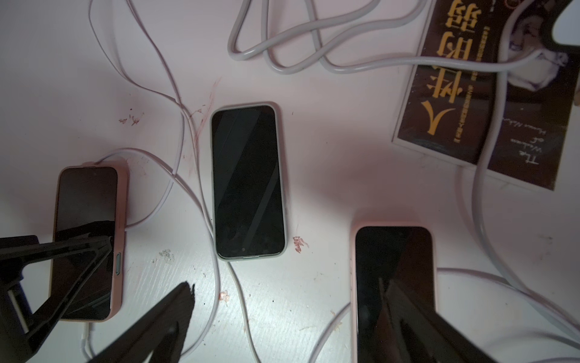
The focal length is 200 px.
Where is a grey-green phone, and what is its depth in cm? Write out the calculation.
Position in the image: (248, 182)
Endpoints: (242, 107), (252, 258)
Size in the image = √((252 - 242)² + (258 - 107)²) = 151 px
Actual size ≈ 15.0 cm
Depth = focal length · actual size / size in the image = 200 · 15.0 / 151 = 19.9 cm
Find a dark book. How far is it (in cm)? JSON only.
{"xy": [490, 94], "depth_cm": 20.1}
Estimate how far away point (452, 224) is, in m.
0.20
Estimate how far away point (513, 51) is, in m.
0.20
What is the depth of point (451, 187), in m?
0.20
